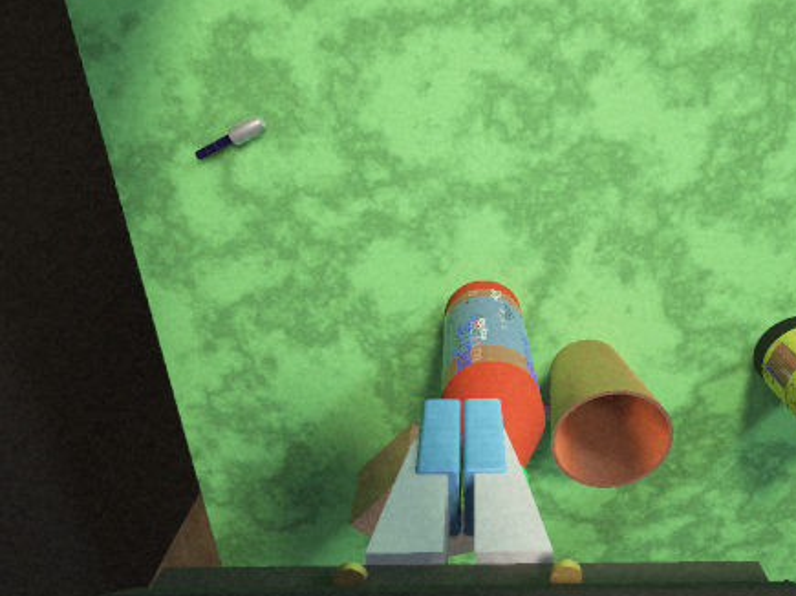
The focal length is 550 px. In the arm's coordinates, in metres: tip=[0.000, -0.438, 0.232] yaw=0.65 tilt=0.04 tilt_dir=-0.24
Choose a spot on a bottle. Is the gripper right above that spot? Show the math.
Bottle: pixel (493, 361)
Spot straight below the gripper: (458, 165)
Gap right in the picture ≈ 0.018 m
Gap up in the picture ≈ -0.090 m
Picture right, in the arm's axes = (cos(yaw), sin(yaw)) = (cos(0.65), sin(0.65)) = (0.796, 0.605)
Picture up, in the arm's axes = (-sin(yaw), cos(yaw)) = (-0.605, 0.796)
Move = gap right × picture right + gap up × picture up = 0.018 × (0.796, 0.605) + (-0.090) × (-0.605, 0.796) = (0.069, -0.061) m
New position = tip + move = (0.000, -0.438) + (0.069, -0.061) = (0.069, -0.499) m
Distance to move = √(0.069² + (-0.061)²) = 0.092 m
Lined up (within 0.02 m)? 0.092 ≥ 0.02, so no
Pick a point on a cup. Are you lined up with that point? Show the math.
Cup: pixel (604, 425)
Spot straight below the gripper: (458, 165)
Gap right in the picture ≈ 0.113 m
Gap up in the picture ≈ -0.205 m
Picture right, in the arm's axes = (cos(yaw), sin(yaw)) = (cos(0.65), sin(0.65)) = (0.796, 0.605)
Picture up, in the arm's axes = (-sin(yaw), cos(yaw)) = (-0.605, 0.796)
Move = gap right × picture right + gap up × picture up = 0.113 × (0.796, 0.605) + (-0.205) × (-0.605, 0.796) = (0.214, -0.095) m
New position = tip + move = (0.000, -0.438) + (0.214, -0.095) = (0.214, -0.533) m
Distance to move = √(0.214² + (-0.095)²) = 0.234 m
Lined up (within 0.02 m)? 0.234 ≥ 0.02, so no
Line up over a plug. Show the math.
Plug: pixel (235, 136)
Spot straight below the gripper: (458, 165)
Gap right in the picture ≈ -0.147 m
Gap up in the picture ≈ 0.026 m
Picture right, in the arm's axes = (cos(yaw), sin(yaw)) = (cos(0.65), sin(0.65)) = (0.796, 0.605)
Picture up, in the arm's axes = (-sin(yaw), cos(yaw)) = (-0.605, 0.796)
Move = gap right × picture right + gap up × picture up = -0.147 × (0.796, 0.605) + 0.026 × (-0.605, 0.796) = (-0.133, -0.068) m
New position = tip + move = (0.000, -0.438) + (-0.133, -0.068) = (-0.133, -0.506) m
Distance to move = √((-0.133)² + (-0.068)²) = 0.149 m
Lined up already (within 0.02 m)? 0.149 ≥ 0.02, so no
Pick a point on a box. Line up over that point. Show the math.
Box: pixel (379, 481)
Spot straight below the gripper: (458, 165)
Gap right in the picture ≈ -0.069 m
Gap up in the picture ≈ -0.249 m
Picture right, in the arm's axes = (cos(yaw), sin(yaw)) = (cos(0.65), sin(0.65)) = (0.796, 0.605)
Picture up, in the arm's axes = (-sin(yaw), cos(yaw)) = (-0.605, 0.796)
Move = gap right × picture right + gap up × picture up = -0.069 × (0.796, 0.605) + (-0.249) × (-0.605, 0.796) = (0.096, -0.240) m
New position = tip + move = (0.000, -0.438) + (0.096, -0.240) = (0.096, -0.678) m
Distance to move = √(0.096² + (-0.240)²) = 0.258 m
Lined up already (within 0.02 m)? 0.258 ≥ 0.02, so no
